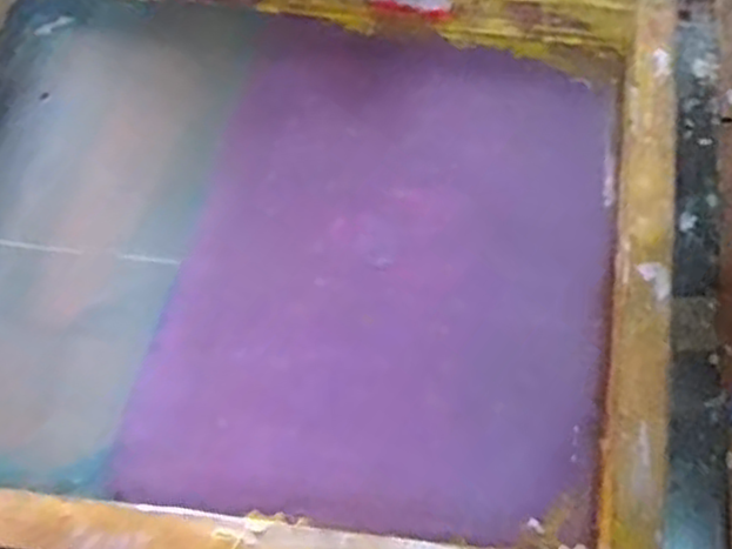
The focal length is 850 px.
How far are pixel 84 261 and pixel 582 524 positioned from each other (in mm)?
375

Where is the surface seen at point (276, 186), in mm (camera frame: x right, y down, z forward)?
(-61, -64, 627)

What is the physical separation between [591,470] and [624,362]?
2.80 inches

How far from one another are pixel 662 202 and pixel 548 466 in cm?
19.1

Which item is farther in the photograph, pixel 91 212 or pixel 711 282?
pixel 91 212

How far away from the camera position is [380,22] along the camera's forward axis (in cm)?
67.2

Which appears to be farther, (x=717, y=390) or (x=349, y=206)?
(x=349, y=206)

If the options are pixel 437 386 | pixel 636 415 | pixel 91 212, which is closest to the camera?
pixel 636 415

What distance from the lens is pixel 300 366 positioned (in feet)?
1.894

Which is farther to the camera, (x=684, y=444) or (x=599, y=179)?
(x=599, y=179)

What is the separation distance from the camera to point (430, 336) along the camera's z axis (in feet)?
1.892

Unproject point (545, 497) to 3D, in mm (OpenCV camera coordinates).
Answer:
(114, 140, 530)

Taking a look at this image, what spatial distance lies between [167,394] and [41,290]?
0.384 ft

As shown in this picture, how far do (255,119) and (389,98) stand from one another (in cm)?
10.1

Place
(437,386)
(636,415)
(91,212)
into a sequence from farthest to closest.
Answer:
1. (91,212)
2. (437,386)
3. (636,415)

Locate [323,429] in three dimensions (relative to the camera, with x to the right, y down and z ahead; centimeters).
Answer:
(-2.4, 9.9, 56.1)

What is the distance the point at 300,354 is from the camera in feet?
1.903

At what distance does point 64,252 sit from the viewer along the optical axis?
2.038 feet

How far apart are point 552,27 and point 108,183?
13.99 inches

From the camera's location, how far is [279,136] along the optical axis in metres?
0.642

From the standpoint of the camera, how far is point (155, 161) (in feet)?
2.123

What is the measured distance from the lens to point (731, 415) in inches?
21.11

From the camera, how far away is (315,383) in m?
0.572
